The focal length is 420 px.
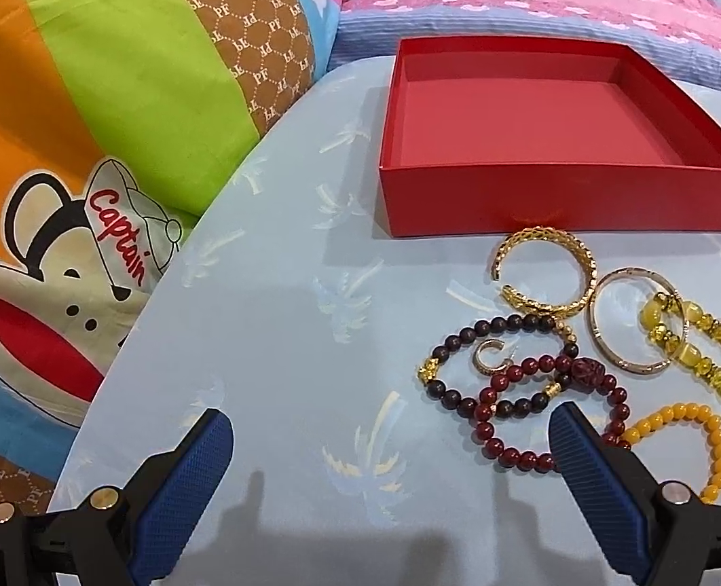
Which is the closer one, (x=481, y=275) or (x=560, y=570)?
(x=560, y=570)

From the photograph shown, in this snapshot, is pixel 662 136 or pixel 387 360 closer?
pixel 387 360

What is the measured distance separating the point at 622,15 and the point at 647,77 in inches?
11.63

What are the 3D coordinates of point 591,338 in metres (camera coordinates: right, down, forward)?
(0.112, 0.022, 0.180)

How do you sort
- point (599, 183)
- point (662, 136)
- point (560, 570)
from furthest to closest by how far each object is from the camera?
1. point (662, 136)
2. point (599, 183)
3. point (560, 570)

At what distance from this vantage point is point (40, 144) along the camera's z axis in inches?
8.30

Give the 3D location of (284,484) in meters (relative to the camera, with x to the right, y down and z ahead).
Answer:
(-0.034, 0.082, 0.164)

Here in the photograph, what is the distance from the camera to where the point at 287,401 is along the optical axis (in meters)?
0.19

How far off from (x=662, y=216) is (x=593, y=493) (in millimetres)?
197

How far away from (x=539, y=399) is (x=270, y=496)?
12.2cm

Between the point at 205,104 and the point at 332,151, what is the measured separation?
0.12m

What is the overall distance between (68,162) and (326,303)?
21.6 cm

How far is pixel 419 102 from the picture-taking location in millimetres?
349

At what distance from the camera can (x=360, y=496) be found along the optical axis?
6.13 inches

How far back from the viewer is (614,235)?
0.21 m

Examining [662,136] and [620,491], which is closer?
[620,491]

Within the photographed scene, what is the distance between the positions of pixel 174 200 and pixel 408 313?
0.714ft

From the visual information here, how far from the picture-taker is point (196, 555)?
14.6cm

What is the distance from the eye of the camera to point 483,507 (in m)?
0.14

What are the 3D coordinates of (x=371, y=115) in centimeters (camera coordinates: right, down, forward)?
(0.8, -15.9, 35.0)

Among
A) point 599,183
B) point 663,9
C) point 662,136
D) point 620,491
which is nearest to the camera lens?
point 620,491

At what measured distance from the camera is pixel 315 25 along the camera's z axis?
0.41 metres

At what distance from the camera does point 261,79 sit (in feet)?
1.15
